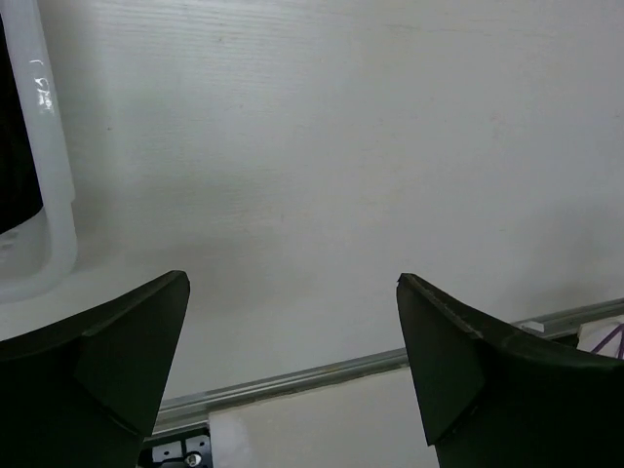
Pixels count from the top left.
right shift needed to reach the white basket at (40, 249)? (Y/N)
Answer: N
Robot, how far forward along the tool axis is the white basket from your fingertips? In cm, please.
Answer: Estimated 11.4 cm.
